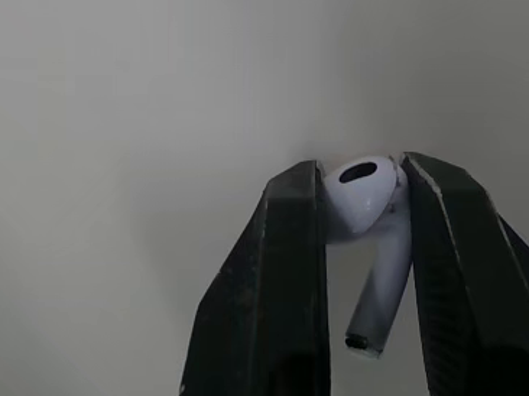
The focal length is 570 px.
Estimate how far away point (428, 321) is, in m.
0.078
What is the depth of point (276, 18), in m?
0.099
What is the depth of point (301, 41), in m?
0.099
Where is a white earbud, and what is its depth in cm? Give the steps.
Position in the image: (367, 190)
Endpoints: (364, 157), (375, 356)
Apparent size = √((375 - 364)² + (356 - 157)²) = 199 px
Actual size ≈ 3.2 cm
Distance = focal length × actual size / apparent size = 570 × 3.2 / 199 = 9.2 cm
